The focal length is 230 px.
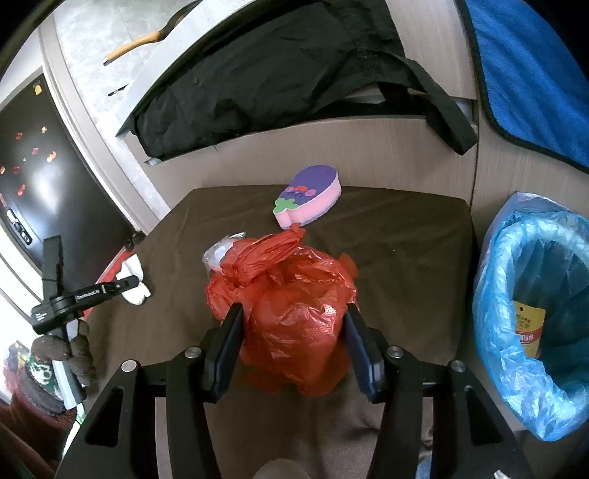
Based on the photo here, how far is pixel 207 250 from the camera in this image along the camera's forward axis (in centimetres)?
31.3

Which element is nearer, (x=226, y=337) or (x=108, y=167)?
(x=226, y=337)

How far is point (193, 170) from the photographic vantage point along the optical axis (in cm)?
50.0

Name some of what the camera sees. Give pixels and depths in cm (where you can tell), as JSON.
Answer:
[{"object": "wrapped tape roll", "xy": [220, 252]}, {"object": "brown counter", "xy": [405, 258], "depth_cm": 20.0}, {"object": "blue-lined bin", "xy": [530, 313]}]

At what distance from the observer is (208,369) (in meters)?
0.066

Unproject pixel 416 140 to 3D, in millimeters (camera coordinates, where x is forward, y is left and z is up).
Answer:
(208, -140, 124)

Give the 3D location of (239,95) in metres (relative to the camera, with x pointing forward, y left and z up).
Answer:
(0.255, 0.075, 0.213)

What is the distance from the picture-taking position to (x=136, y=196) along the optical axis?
0.677m

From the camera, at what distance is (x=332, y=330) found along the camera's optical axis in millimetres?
101

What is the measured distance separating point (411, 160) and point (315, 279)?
209 millimetres

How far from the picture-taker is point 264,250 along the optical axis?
0.133 meters

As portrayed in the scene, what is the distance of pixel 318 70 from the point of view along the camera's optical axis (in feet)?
0.629

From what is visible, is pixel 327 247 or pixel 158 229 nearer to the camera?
pixel 327 247

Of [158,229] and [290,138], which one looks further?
[158,229]

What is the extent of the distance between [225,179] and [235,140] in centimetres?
12.2

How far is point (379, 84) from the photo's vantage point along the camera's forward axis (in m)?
0.172

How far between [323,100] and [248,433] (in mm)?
344

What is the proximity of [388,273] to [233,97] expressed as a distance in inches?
11.80
